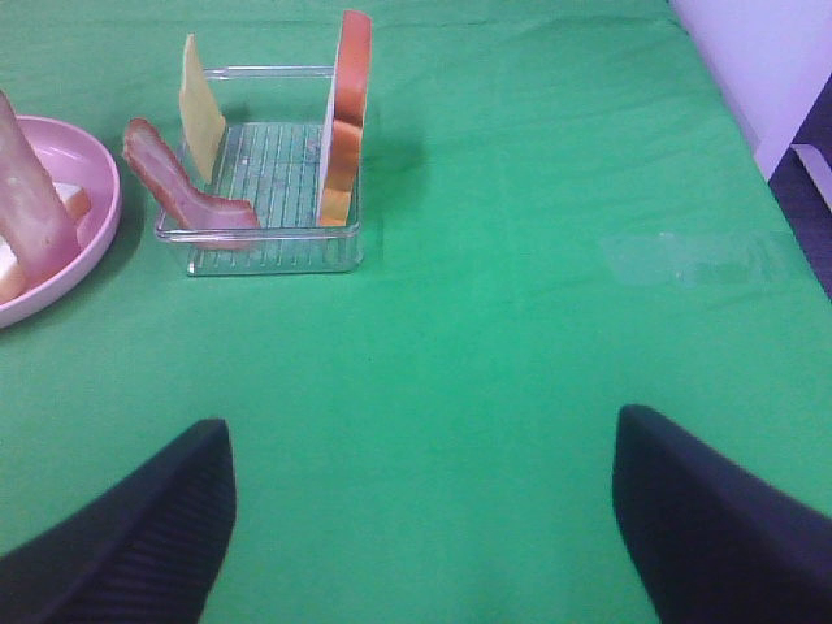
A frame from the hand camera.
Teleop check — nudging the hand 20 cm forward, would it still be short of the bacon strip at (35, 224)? yes
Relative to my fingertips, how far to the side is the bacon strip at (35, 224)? left 0.249 m
